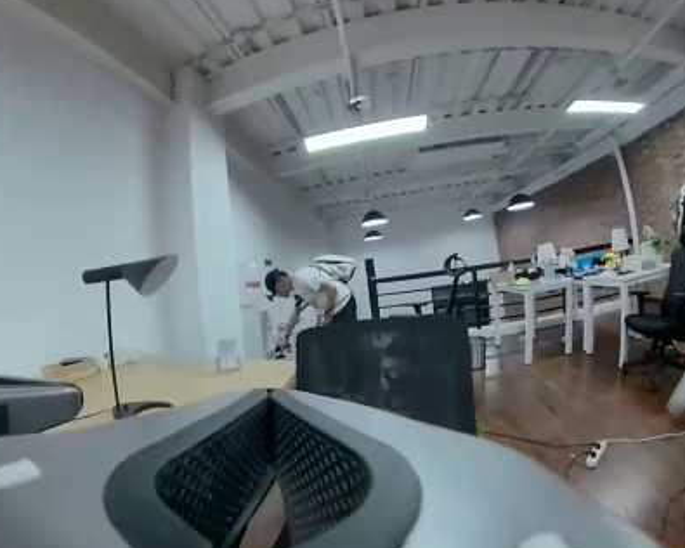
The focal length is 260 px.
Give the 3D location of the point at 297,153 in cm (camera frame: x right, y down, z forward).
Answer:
(-60.5, -176.5, 356.7)

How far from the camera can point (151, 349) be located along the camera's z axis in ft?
4.359

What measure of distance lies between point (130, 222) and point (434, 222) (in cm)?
498.2

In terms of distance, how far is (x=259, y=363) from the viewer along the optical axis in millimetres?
1117

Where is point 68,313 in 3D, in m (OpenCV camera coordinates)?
(-1.270, 0.211, 0.811)

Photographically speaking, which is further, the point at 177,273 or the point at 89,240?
the point at 177,273

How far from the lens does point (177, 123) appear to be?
1528mm

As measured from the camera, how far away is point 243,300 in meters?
2.280

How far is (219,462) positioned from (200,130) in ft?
7.271

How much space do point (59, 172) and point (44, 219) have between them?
0.873ft

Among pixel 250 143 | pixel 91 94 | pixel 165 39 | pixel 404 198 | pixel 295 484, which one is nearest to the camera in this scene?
pixel 295 484

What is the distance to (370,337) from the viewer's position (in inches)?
29.76

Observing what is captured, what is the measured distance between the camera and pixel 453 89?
8.844 ft

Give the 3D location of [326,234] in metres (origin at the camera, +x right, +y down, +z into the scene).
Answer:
(-0.301, -0.785, 5.259)

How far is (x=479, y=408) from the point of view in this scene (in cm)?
185.9

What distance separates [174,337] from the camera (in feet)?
4.952

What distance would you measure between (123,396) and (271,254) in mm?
2831

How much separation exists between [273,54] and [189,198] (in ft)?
4.345

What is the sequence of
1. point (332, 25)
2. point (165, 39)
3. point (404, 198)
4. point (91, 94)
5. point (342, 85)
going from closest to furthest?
point (91, 94) → point (165, 39) → point (332, 25) → point (342, 85) → point (404, 198)

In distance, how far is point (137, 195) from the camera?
129.3 centimetres

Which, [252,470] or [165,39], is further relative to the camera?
[165,39]

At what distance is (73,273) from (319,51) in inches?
85.15

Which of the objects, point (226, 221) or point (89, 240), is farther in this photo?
point (226, 221)
